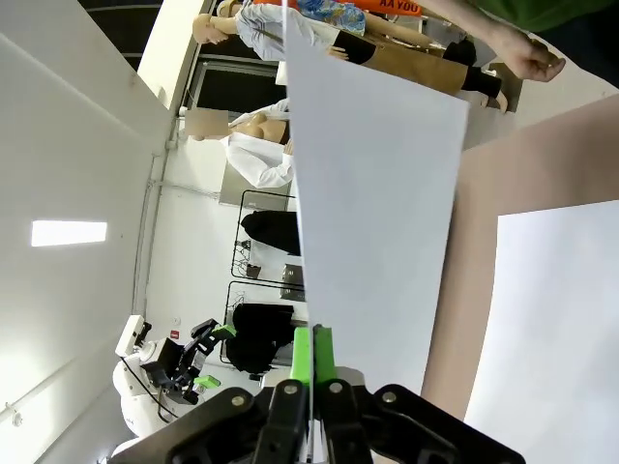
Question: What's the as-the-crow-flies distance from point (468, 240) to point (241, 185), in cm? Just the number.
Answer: 430.2

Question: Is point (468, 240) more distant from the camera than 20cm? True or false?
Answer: true

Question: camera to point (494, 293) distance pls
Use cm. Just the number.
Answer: 32.6

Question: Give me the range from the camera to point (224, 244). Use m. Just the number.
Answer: 4.477

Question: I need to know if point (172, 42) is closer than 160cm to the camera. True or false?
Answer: false

